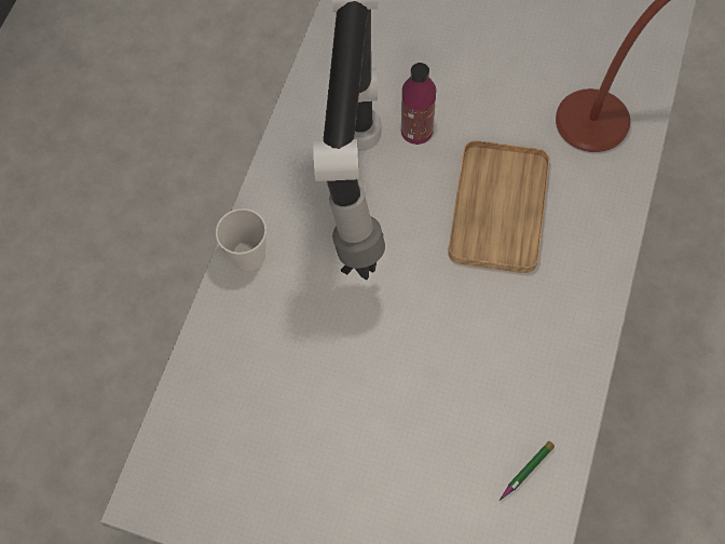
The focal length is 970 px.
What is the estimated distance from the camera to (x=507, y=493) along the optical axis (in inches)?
56.18

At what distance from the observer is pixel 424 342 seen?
60.59 inches

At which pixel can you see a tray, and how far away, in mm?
(500, 206), 1635 mm

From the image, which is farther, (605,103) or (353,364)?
(605,103)

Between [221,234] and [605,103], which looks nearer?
[221,234]

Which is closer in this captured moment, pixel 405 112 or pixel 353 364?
pixel 353 364

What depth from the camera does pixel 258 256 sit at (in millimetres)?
1554

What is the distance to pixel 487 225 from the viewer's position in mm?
1621

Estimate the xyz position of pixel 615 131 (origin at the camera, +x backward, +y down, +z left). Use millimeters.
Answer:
(-1674, -241, -432)

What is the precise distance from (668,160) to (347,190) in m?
1.433

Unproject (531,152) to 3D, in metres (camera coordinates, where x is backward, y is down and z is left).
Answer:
(-1.673, -0.205, -0.289)

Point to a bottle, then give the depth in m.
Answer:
(418,105), 1.587 m

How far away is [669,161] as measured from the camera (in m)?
2.504

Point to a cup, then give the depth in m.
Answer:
(243,238), 1.609 m

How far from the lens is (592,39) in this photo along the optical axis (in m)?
1.779

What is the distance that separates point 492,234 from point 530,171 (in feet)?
0.459

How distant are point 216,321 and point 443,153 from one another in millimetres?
490

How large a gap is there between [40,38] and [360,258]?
1732mm

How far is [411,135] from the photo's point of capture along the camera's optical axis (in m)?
1.672

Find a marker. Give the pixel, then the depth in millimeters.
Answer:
(528, 468), 1438 millimeters

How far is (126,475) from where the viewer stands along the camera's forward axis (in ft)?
4.786
